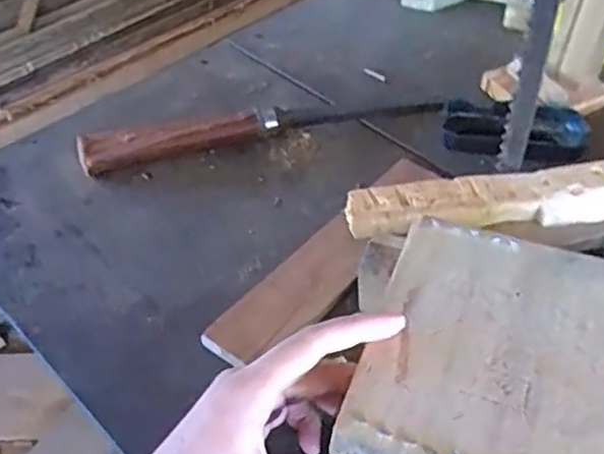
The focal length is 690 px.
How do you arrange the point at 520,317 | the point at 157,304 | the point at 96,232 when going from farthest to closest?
1. the point at 96,232
2. the point at 157,304
3. the point at 520,317

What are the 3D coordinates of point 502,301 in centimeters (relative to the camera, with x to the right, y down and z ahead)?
(10.8, 4.1, 37.0)

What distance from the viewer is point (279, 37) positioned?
2.224 feet

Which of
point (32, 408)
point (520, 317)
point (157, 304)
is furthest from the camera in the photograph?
point (32, 408)

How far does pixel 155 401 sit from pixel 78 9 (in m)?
1.139

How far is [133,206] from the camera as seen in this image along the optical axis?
20.89 inches

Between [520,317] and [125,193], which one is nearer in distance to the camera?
[520,317]

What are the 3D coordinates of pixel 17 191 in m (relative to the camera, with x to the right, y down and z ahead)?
(-0.225, -0.027, 0.548)

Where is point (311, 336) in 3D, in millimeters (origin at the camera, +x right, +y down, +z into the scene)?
(5, 54, 333)

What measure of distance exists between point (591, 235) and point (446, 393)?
0.207 m

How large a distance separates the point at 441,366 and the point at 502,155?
0.687ft

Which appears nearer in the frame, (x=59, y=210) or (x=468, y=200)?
(x=468, y=200)

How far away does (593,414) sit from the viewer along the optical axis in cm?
31.2

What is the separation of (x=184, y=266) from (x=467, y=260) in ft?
0.660

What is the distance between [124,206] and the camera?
531 millimetres

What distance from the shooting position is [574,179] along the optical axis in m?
0.474

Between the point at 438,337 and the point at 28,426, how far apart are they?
1030 mm

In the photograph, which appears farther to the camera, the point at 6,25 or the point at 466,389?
the point at 6,25

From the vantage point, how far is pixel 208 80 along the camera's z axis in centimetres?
63.9

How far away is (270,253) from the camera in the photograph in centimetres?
50.5

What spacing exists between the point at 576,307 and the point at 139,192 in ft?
1.088

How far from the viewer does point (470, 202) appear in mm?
472

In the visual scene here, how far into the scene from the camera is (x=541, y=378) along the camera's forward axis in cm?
32.9
